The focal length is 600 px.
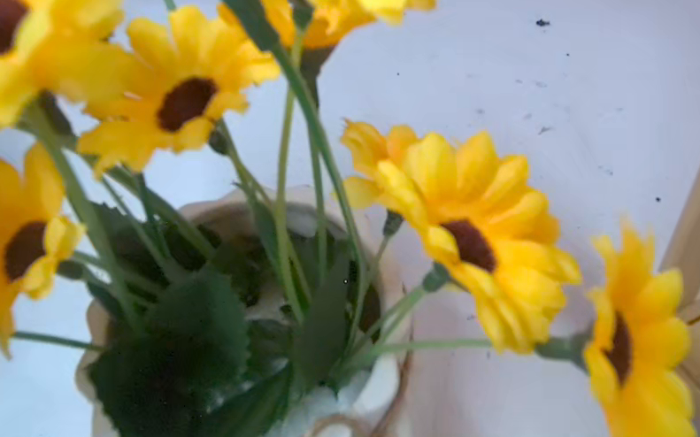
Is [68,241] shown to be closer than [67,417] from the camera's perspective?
Yes

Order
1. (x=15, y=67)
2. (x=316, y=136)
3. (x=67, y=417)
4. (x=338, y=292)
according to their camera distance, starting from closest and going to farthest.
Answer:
1. (x=15, y=67)
2. (x=316, y=136)
3. (x=338, y=292)
4. (x=67, y=417)

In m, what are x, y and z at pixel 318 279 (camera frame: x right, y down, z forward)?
(-0.007, 0.013, 0.137)

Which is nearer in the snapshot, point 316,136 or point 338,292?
point 316,136

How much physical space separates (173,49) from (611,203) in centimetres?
21.1

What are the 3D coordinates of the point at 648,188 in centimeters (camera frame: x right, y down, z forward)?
(13.7, -1.3, 26.1)

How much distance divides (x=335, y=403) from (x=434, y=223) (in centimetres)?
5.4

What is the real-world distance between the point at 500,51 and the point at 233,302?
264mm

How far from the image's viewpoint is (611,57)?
32.6 cm

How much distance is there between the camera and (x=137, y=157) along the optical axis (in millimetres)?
100

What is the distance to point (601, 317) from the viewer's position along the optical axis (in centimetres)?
8.7

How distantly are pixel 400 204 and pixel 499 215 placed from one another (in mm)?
21

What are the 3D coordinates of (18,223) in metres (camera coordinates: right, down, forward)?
(-0.065, 0.001, 0.124)

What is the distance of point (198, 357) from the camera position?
0.453 ft

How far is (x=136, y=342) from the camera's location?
0.443 feet

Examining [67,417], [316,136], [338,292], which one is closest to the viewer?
[316,136]

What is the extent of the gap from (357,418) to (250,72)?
2.80 inches

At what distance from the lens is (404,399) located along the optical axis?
0.141 meters

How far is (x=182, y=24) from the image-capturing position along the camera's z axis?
11.3 centimetres

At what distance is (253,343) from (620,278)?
85 mm

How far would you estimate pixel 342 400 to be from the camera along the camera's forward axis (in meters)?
0.134

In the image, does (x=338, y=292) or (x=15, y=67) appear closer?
(x=15, y=67)

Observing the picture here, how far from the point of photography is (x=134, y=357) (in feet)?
0.438
